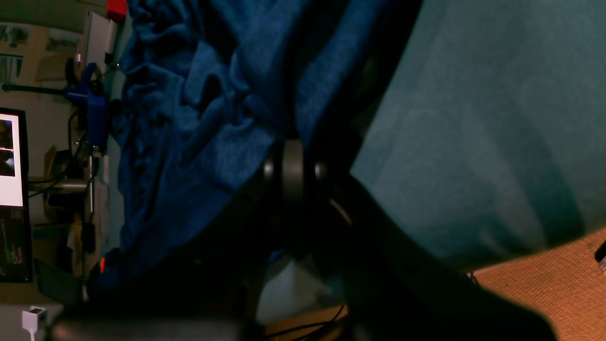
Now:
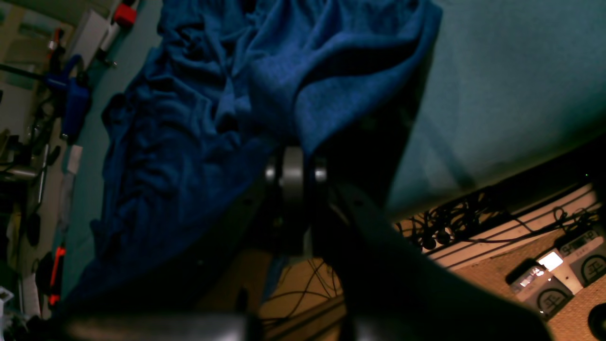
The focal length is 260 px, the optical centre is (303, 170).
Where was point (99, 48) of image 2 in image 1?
[105, 51]
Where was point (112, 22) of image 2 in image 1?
[109, 20]
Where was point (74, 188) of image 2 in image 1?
[108, 198]
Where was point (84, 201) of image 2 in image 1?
[116, 211]
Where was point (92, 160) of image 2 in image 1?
[116, 169]
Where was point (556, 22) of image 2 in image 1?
out of view
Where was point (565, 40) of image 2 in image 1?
out of view
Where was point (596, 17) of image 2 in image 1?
out of view
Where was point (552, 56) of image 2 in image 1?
out of view
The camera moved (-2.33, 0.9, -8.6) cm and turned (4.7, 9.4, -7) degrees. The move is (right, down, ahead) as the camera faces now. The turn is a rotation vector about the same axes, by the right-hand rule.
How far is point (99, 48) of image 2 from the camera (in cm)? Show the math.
Match in image 1: (105, 51)
Lens distortion: small
Without the rotation = (105, 51) rotated by (-4.7, -9.4, 7) degrees = (56, 32)
Disparity in x = 56 - 99 = -43 px
Pixels from centre = 56 - 303 = -247 px
Depth = (focal length * move right - pixels from centre * move ahead) / disparity = (260 * (-2.33) - (-247) * (-8.6)) / (-43) = (-605.8 - 2124.2) / (-43) = -2730 / (-43) = 63.5 cm
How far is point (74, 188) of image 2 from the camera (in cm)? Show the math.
Match in image 1: (108, 198)
Lens distortion: small
Without the rotation = (108, 198) rotated by (-4.7, -9.4, 7) degrees = (25, 195)
Disparity in x = 25 - 74 = -49 px
Pixels from centre = 25 - 303 = -278 px
Depth = (focal length * move right - pixels from centre * move ahead) / disparity = (260 * (-2.33) - (-278) * (-8.6)) / (-49) = (-605.8 - 2390.8) / (-49) = -2996.6 / (-49) = 61.2 cm
